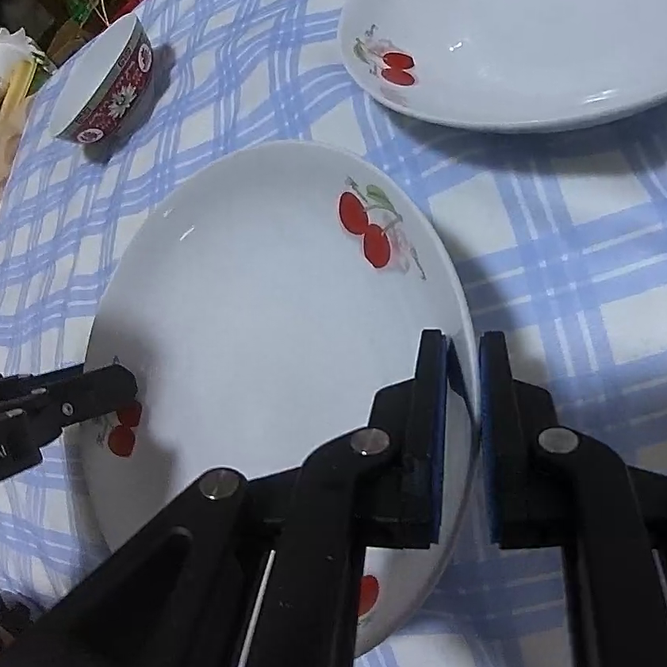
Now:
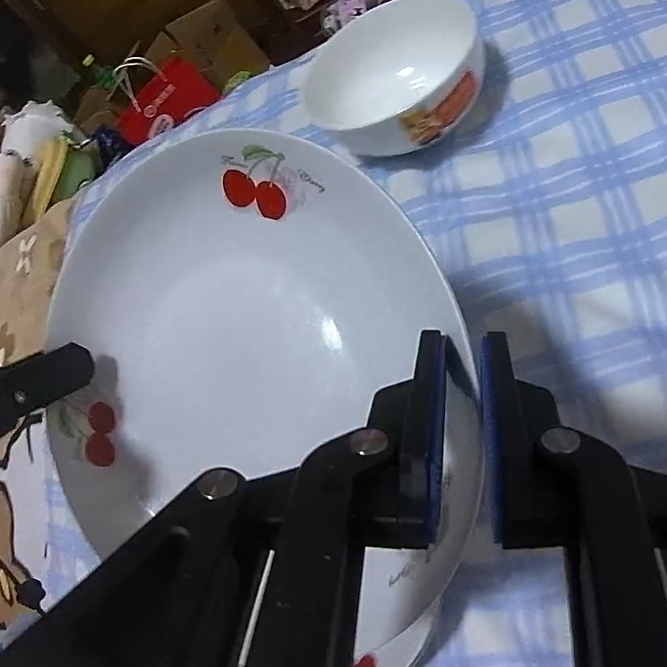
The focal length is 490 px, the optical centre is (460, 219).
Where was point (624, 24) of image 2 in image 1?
out of view
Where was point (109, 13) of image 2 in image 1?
out of view
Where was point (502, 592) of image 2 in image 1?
hidden
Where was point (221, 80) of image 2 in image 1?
hidden
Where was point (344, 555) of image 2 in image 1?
on the gripper
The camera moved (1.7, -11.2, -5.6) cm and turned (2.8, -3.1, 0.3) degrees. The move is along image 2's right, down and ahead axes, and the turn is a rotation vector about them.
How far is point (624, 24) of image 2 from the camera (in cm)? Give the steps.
Same point in image 1: out of view, so can't triangulate
Depth by eye ≈ 32.5 cm
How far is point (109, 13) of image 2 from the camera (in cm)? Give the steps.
Same point in image 1: out of view, so can't triangulate
Depth by eye ≈ 116.4 cm
